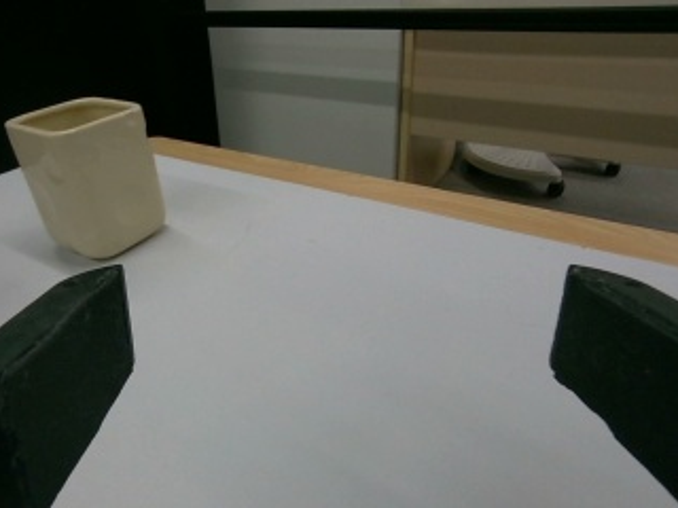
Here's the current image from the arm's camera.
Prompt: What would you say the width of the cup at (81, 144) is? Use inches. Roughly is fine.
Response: 4 in

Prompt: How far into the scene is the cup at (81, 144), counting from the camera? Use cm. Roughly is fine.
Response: 32 cm

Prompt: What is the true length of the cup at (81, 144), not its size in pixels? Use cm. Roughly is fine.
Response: 13 cm

